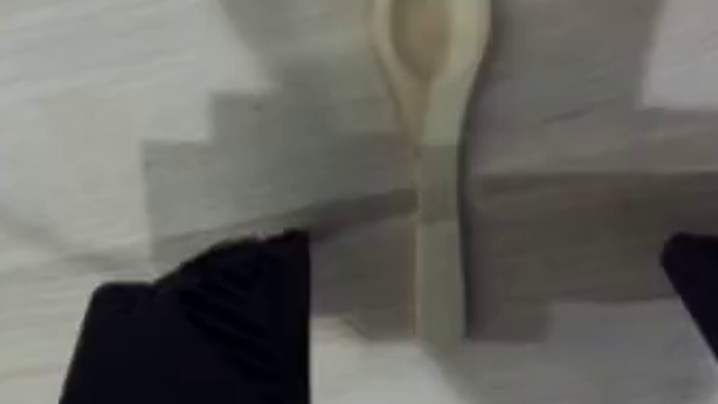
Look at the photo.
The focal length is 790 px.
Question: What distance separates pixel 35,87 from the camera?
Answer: 7.3 inches.

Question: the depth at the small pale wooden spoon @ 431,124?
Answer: 7.5 inches.

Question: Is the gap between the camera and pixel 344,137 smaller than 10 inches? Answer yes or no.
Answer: Yes.

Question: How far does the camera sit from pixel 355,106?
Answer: 7.4 inches.

